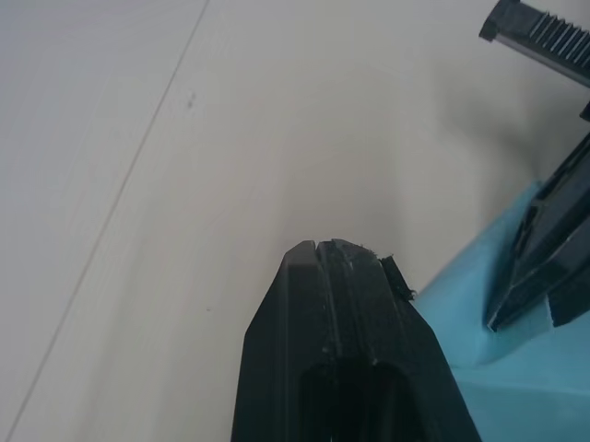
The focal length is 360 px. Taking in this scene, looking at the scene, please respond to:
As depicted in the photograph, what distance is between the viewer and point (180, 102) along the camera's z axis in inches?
8.97

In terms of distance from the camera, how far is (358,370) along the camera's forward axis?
5.6 cm

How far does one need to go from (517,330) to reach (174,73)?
0.244m

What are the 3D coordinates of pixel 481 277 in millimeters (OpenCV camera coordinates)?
(55, 17, 107)

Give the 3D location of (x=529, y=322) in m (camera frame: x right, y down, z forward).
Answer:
(0.064, 0.028, 0.098)

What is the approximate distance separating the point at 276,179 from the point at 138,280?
0.081m

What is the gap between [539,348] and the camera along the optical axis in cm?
9.6

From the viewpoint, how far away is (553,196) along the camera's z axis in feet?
0.340

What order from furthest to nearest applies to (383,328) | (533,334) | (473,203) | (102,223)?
1. (102,223)
2. (473,203)
3. (533,334)
4. (383,328)

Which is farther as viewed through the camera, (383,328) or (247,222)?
(247,222)

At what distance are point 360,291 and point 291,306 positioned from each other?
13 mm

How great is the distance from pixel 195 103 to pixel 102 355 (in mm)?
149

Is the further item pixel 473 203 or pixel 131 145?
pixel 131 145

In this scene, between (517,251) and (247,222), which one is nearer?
(517,251)

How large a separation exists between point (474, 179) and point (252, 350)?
121 millimetres

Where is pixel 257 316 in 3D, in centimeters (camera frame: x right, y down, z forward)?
(-0.7, 1.8, 6.7)

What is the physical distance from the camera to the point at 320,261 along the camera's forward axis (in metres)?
0.075

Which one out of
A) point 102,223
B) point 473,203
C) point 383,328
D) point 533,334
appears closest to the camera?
point 383,328

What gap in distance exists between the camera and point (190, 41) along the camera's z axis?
0.263m

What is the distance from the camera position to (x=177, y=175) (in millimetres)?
197

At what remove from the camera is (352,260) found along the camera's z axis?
75 mm

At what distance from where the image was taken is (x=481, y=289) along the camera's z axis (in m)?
0.106
